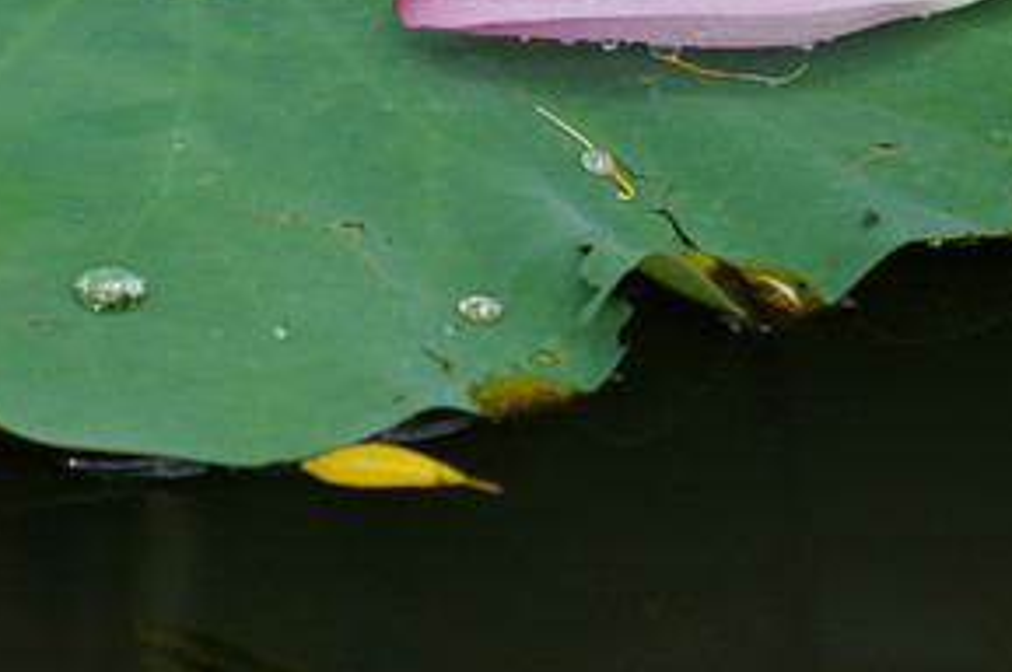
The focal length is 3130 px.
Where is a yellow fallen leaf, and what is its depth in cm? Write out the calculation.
Pixel: (390, 470)
Edges: (302, 463), (502, 488)
Size in the image = √((502 − 302)² + (488 − 463)²) = 202 px
Physical size ≈ 3.0 cm
Depth = focal length × physical size / size in the image = 3130 × 3.0 / 202 = 46.5 cm
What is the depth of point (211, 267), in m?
0.471
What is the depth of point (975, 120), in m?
0.503
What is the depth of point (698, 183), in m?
0.491
